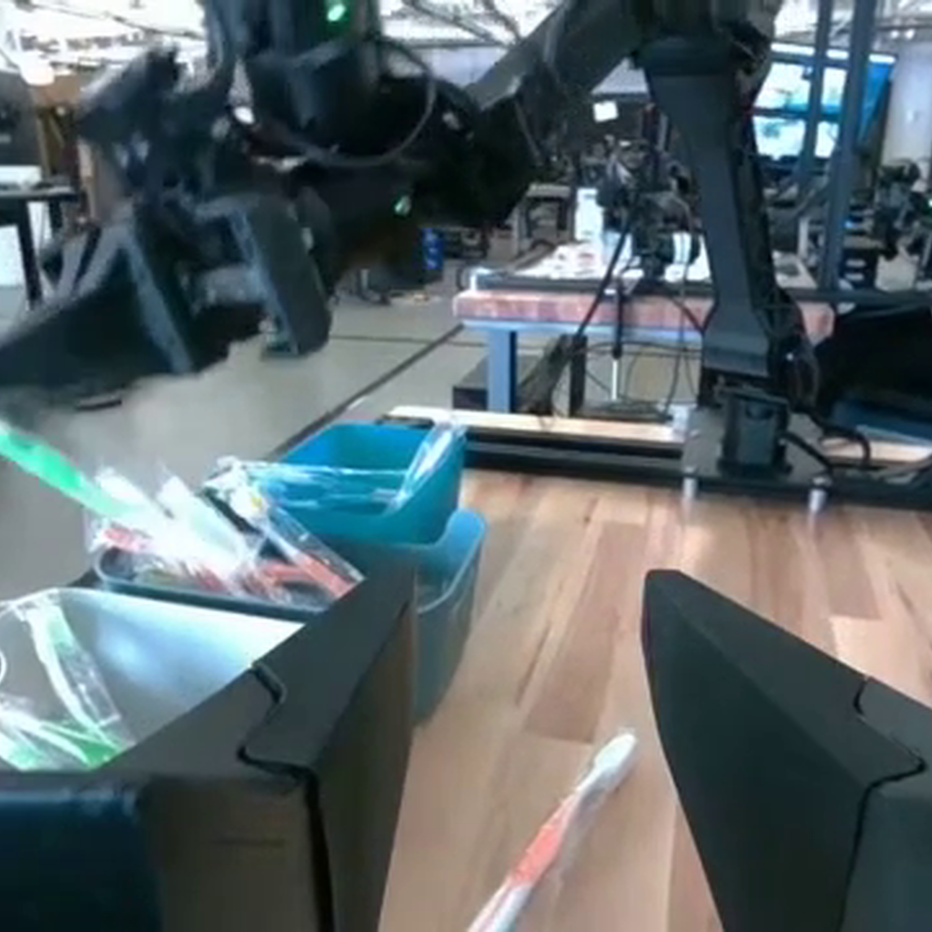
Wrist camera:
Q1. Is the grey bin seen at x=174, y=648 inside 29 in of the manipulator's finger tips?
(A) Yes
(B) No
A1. A

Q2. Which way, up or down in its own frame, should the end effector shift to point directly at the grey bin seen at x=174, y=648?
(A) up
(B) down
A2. B

